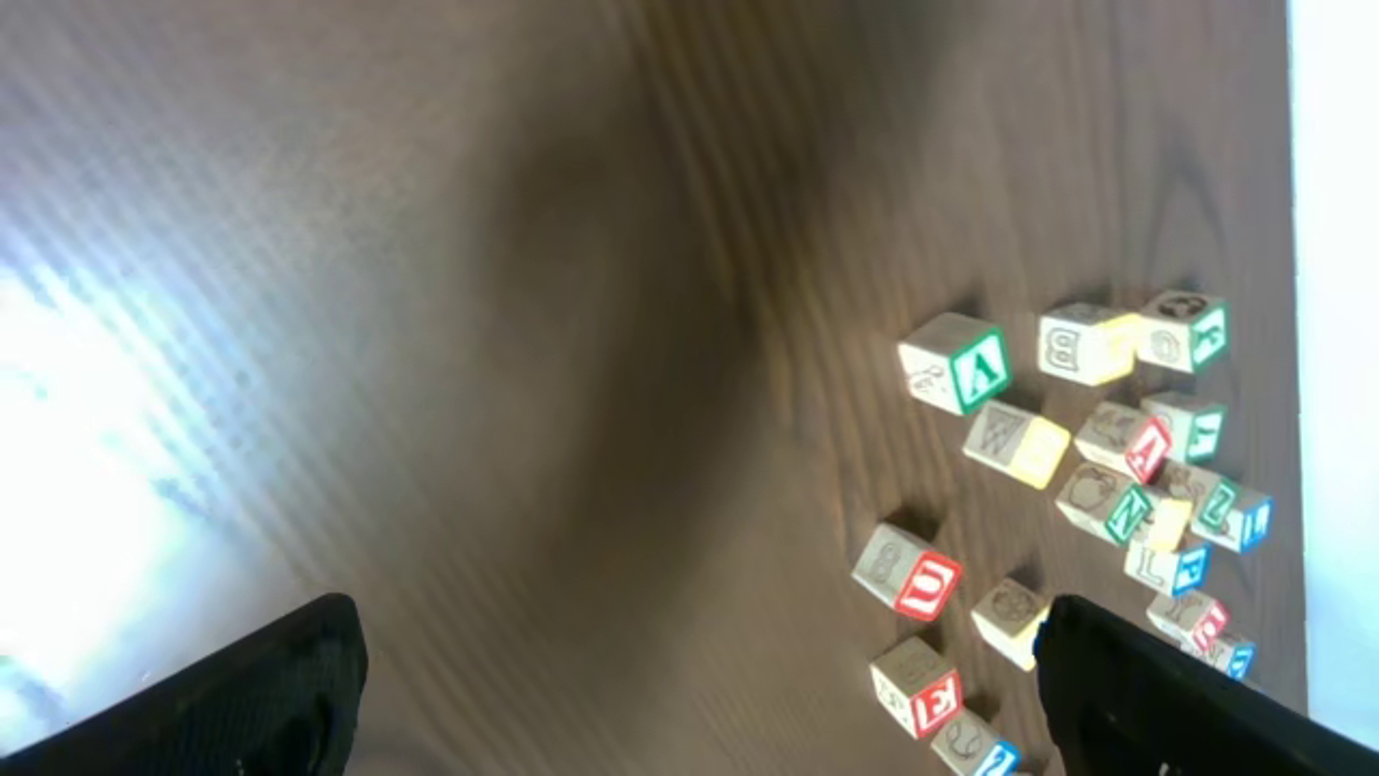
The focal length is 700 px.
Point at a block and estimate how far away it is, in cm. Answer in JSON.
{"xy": [955, 363], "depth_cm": 28.6}
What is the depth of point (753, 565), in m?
0.309
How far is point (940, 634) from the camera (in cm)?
38.0
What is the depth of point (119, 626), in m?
0.211
